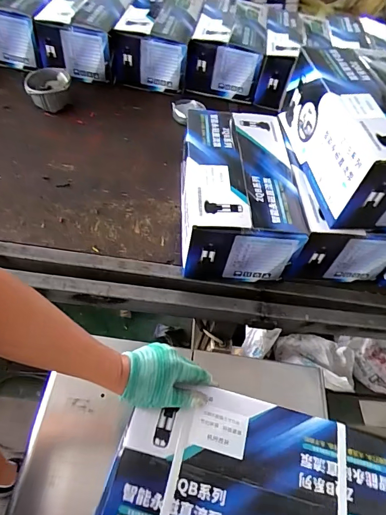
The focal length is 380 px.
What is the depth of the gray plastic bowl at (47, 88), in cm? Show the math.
Endpoints: (23, 83), (71, 83)
Real size ≈ 14.6 cm
Size in pixels = 71 - 23 = 48 px
Depth = focal length * real size / size in pixels = 380 * 14.6 / 48 = 115.6 cm
